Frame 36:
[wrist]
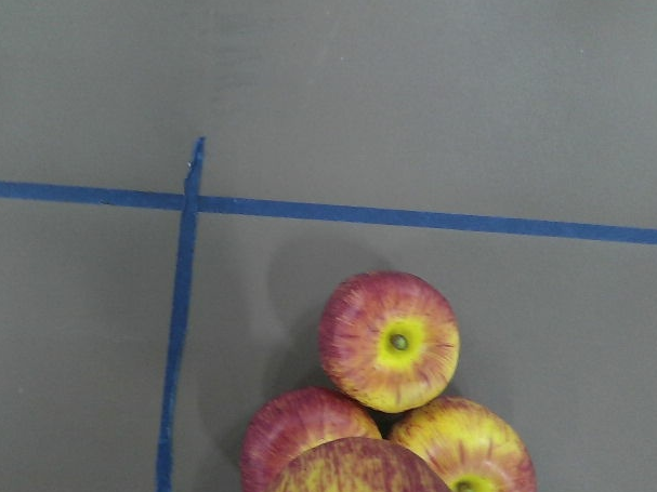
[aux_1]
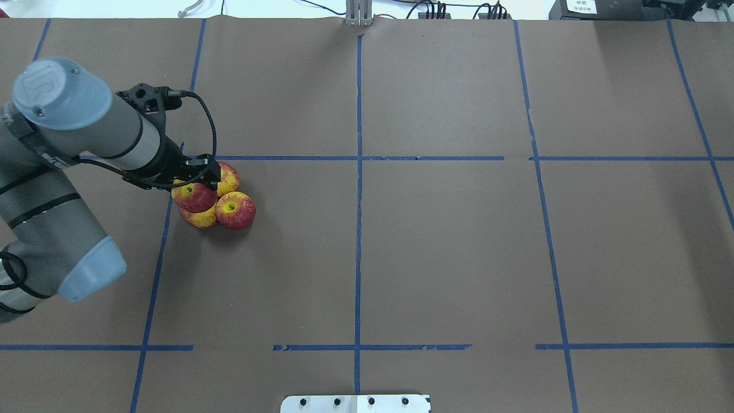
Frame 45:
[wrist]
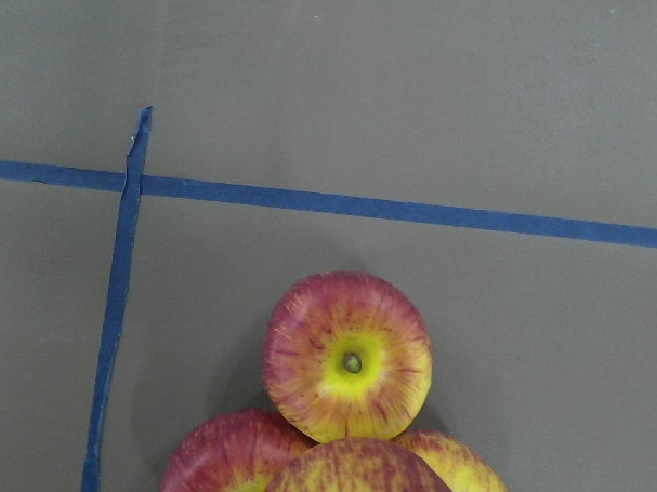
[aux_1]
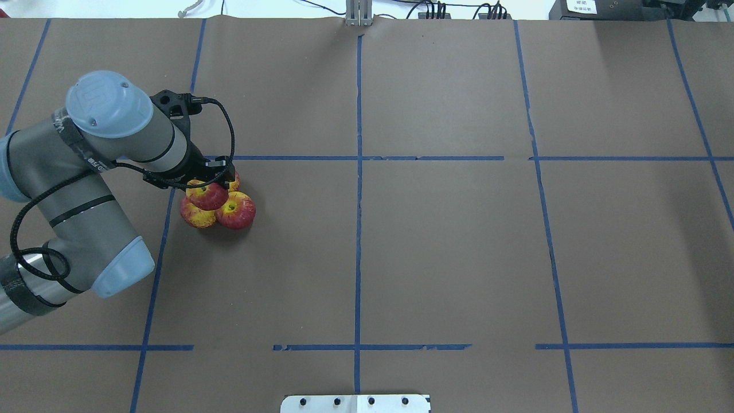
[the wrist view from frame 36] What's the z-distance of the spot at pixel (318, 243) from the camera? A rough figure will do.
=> It's 30 cm away.
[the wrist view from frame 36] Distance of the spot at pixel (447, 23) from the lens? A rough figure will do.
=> That's 32 cm.
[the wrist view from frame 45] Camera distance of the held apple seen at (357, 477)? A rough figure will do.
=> Estimated at 14 cm.
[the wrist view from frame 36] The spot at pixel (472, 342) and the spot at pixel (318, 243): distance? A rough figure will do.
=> 11 cm or so.
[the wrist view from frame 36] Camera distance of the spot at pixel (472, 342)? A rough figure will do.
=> The depth is 30 cm.
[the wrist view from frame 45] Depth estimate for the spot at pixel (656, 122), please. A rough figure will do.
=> Roughly 26 cm from the viewpoint.
